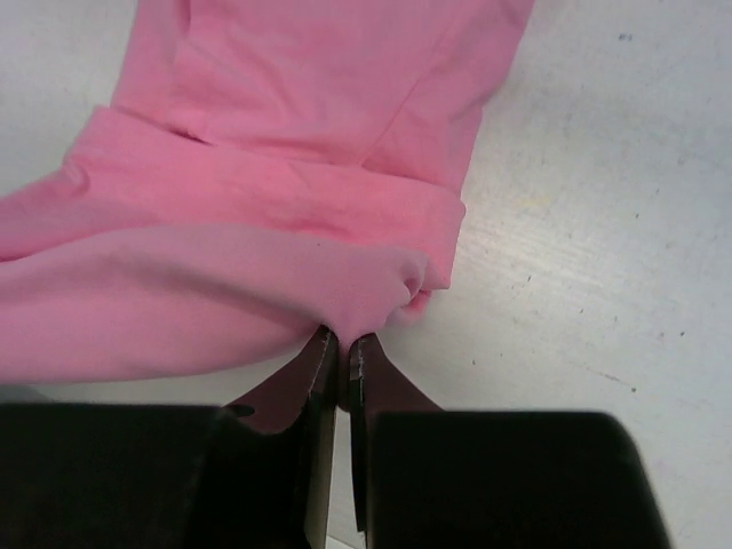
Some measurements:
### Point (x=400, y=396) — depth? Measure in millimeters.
It's roughly 84mm from the lens.

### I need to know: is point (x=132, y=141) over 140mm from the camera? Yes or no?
Yes

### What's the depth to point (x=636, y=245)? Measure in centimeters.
The depth is 25.2cm.

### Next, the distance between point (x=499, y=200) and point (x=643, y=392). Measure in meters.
I'd say 0.136m.

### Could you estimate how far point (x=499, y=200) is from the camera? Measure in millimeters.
Looks like 262mm.

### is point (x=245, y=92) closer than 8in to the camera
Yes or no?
No

